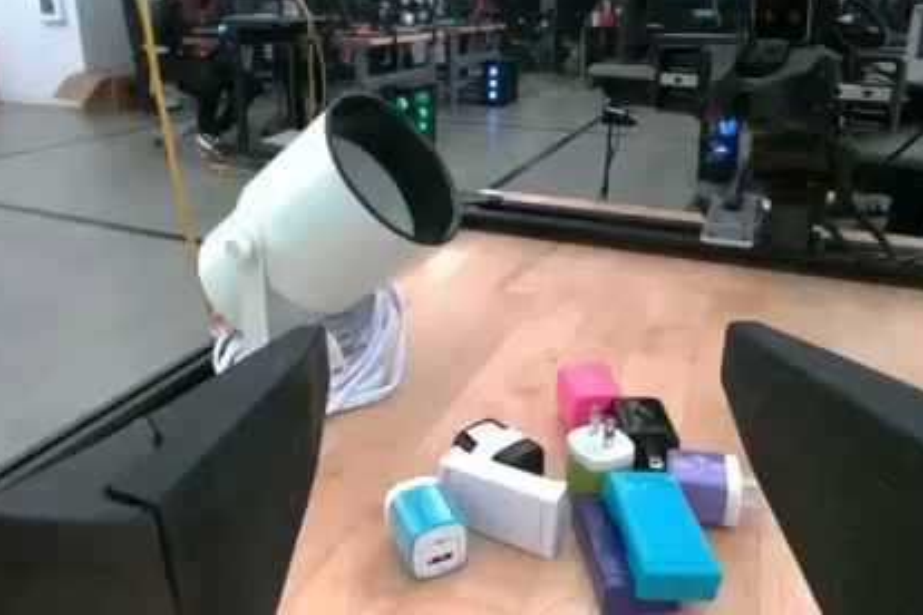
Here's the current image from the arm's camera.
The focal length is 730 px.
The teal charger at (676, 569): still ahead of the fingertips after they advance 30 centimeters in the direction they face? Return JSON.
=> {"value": false}
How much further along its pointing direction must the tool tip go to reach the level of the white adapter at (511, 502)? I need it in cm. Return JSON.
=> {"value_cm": 18.1}
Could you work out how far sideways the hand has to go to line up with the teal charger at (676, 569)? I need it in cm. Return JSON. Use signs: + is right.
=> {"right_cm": 8.1}
